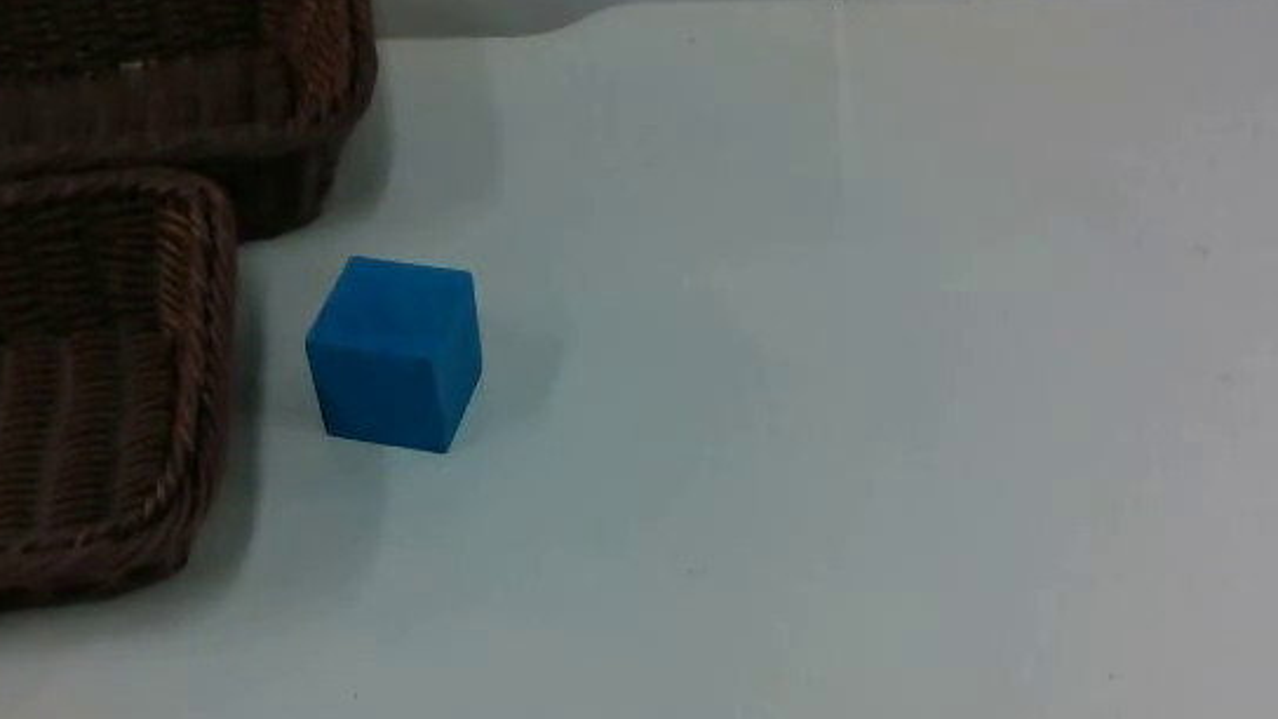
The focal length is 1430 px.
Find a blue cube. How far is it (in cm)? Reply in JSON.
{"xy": [395, 358], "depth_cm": 50.3}
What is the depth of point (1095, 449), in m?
0.52
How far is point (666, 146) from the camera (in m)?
0.65
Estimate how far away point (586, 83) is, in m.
0.69
